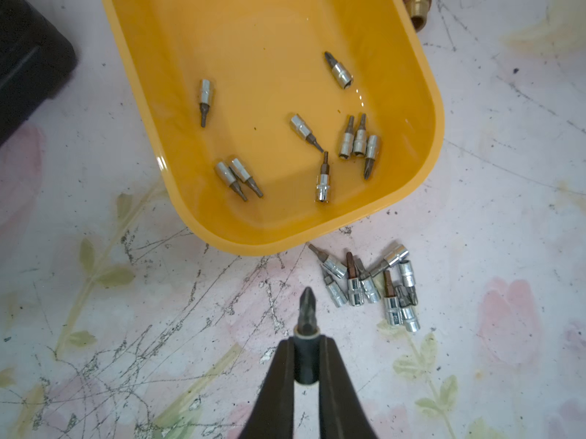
<question>Give the depth of the spot at <585, 147> relative to the camera. Give it in centimetres.</question>
<answer>20.1 centimetres.</answer>
<question>Find the depth of the yellow storage box near <437, 114>. Give it in centimetres.</question>
<answer>13.7 centimetres.</answer>
<question>Give the depth of the spot at <482, 147> relative to the camera. Give it in centimetres.</question>
<answer>20.3 centimetres.</answer>
<question>what is distance of the spot at <485, 249> to the camera
Give it in centimetres.</question>
<answer>19.8 centimetres.</answer>
